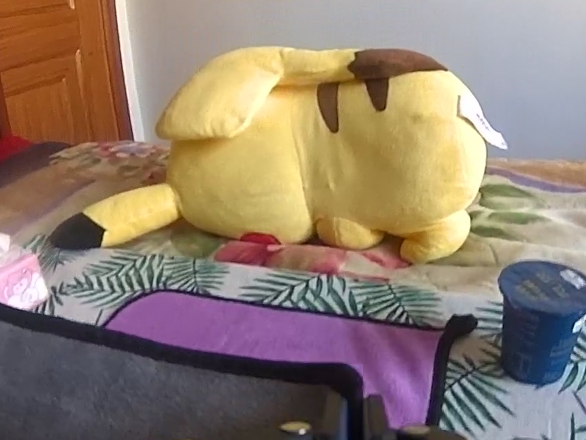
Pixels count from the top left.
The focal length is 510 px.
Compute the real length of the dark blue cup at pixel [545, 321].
Roughly 8.1cm.
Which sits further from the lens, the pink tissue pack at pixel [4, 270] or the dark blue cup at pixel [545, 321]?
The pink tissue pack is deeper.
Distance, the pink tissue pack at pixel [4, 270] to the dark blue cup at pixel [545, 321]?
It comes to 44.1cm.
